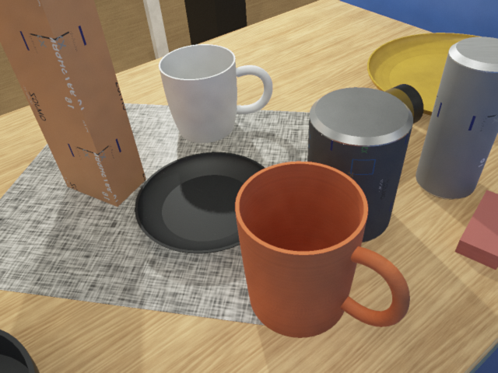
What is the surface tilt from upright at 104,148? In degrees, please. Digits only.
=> 0
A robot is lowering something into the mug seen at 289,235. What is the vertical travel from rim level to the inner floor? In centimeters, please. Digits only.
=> 9.3
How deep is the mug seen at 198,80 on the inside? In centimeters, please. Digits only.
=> 7.8
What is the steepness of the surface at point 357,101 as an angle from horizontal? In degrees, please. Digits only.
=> 0
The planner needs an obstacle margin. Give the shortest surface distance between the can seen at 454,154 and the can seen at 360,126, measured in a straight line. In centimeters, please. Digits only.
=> 4.1
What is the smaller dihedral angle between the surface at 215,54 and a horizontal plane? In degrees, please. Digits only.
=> 90
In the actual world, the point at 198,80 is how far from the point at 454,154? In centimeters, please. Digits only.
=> 24.0
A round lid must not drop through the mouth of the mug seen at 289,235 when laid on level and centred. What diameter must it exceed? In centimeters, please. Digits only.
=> 7.6
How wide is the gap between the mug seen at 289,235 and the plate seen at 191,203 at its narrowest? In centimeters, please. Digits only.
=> 1.8
